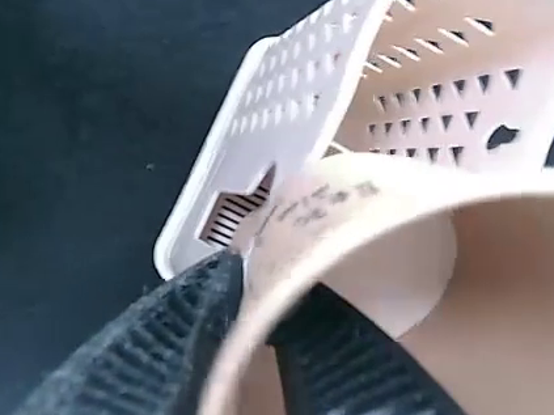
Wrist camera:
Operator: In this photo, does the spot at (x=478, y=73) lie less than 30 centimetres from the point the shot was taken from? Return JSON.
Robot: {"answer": true}
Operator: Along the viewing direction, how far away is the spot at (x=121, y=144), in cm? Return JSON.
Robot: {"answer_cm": 30.5}
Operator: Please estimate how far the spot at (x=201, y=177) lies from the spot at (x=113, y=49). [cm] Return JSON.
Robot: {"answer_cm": 7.9}
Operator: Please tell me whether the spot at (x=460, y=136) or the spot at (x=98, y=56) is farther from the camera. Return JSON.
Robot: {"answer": "spot at (x=98, y=56)"}
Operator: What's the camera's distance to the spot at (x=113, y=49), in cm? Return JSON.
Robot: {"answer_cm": 30.1}
